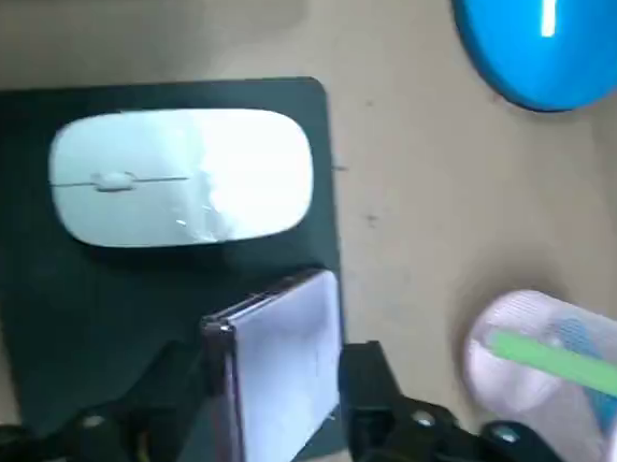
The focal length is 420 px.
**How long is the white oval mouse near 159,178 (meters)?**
0.111

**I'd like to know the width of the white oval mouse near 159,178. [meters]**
0.056

